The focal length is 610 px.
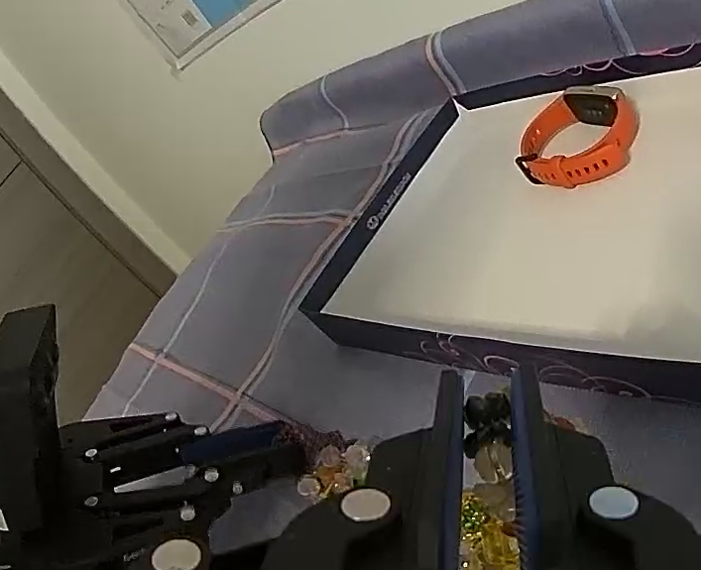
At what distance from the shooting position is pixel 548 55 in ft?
1.332

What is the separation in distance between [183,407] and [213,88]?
0.520 m

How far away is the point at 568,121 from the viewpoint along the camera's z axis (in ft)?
1.081

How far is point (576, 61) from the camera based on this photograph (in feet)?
1.295

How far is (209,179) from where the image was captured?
107.7 centimetres

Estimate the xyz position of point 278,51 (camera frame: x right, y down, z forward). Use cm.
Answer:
(-8.9, -25.9, 64.8)

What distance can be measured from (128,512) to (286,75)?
0.546 m

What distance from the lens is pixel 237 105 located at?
801 mm

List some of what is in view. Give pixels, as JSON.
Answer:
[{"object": "orange watch", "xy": [584, 139]}]

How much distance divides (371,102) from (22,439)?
45.7 cm

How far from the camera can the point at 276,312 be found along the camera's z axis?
0.425m

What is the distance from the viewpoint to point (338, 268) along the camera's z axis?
35.6 centimetres

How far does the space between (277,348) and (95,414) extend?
26.1 centimetres

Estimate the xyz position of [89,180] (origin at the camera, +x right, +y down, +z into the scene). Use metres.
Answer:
(-0.673, -0.246, 1.434)

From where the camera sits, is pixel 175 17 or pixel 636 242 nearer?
pixel 636 242

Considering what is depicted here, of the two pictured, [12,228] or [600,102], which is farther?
[12,228]

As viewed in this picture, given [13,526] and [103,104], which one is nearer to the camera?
[13,526]

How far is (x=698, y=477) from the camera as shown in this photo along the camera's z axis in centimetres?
16.3
